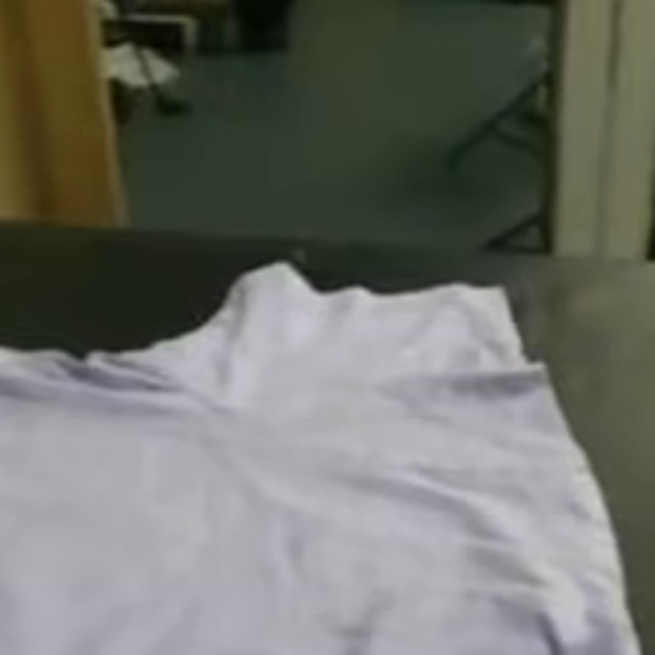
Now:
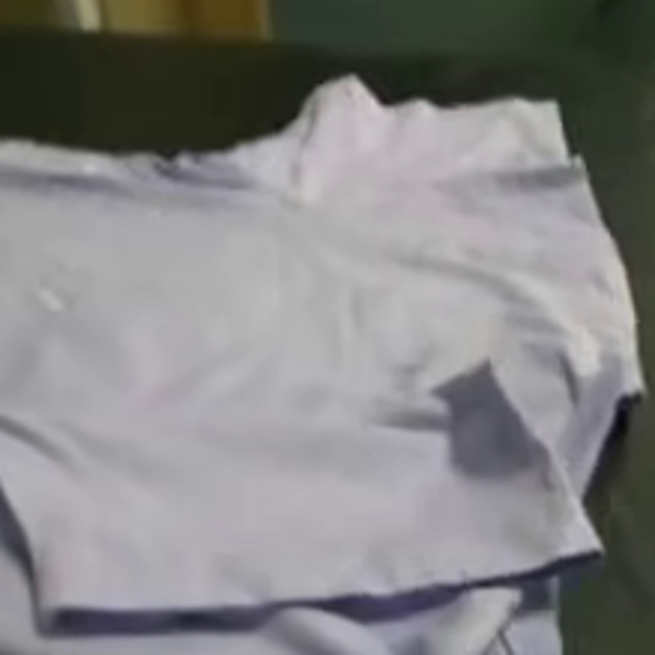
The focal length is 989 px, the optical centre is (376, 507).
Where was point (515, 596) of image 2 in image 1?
out of view
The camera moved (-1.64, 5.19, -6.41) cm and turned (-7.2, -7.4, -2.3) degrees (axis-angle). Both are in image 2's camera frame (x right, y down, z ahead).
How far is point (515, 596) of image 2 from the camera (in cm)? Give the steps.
Match in image 1: out of view, so can't triangulate
Estimated depth ≈ 28.0 cm
